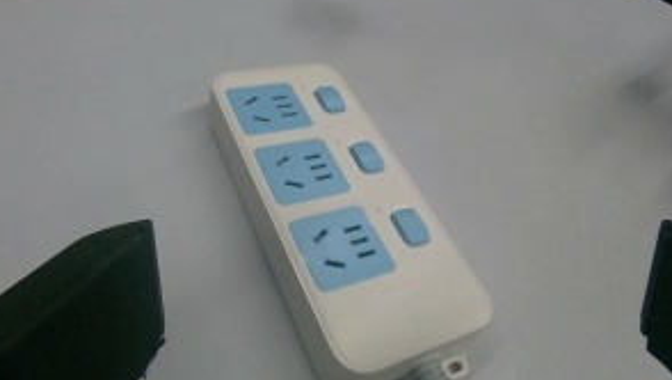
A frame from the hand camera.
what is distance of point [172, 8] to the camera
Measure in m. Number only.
0.333
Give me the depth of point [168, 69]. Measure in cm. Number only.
29.2
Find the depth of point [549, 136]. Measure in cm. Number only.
32.6
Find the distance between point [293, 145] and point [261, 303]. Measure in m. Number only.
0.072
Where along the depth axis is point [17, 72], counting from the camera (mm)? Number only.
267
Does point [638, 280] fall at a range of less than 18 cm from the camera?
Nope.
